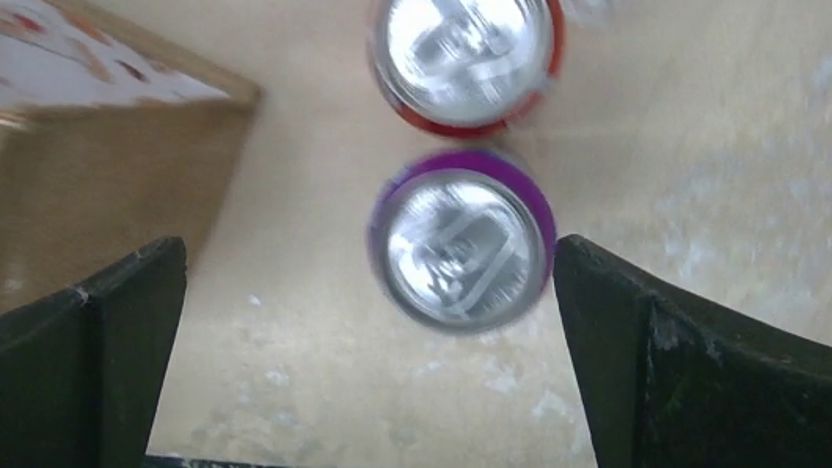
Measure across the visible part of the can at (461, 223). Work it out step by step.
True size ≈ 6.0 cm
Opposite edges: (461, 149), (461, 333)
Size in the image = 333 − 149 = 184 px
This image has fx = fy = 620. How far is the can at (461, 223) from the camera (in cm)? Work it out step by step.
Depth = focal length × true size / size in the image = 620 × 6.0 / 184 = 20.2 cm
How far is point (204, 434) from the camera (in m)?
0.356
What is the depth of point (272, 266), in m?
0.335
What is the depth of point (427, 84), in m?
0.193
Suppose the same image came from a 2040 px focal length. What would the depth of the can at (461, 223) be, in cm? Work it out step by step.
Depth = focal length × true size / size in the image = 2040 × 6.0 / 184 = 66.5 cm
